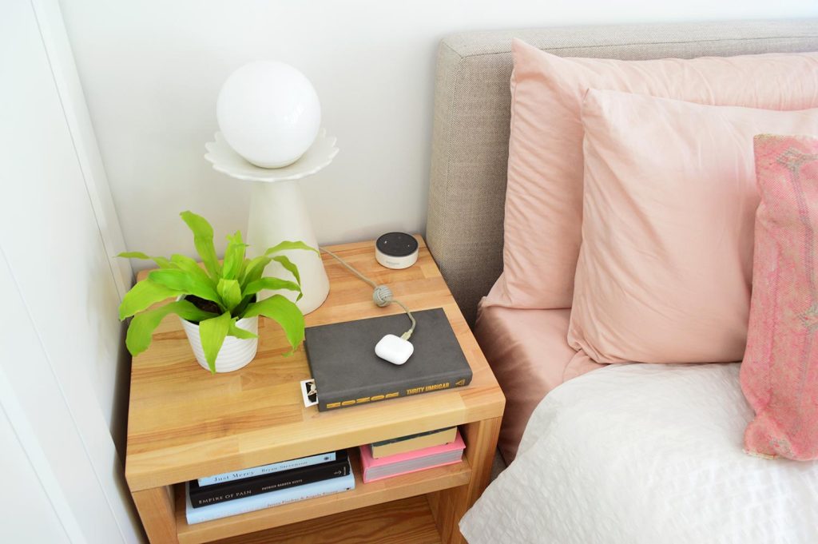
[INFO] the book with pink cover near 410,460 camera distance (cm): 116
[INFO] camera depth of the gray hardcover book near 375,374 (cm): 108
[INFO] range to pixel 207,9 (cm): 111
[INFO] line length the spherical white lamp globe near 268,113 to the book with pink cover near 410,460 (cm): 55
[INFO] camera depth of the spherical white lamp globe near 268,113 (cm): 101
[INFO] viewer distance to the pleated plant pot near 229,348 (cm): 107
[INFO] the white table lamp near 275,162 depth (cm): 106
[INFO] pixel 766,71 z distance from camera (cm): 118
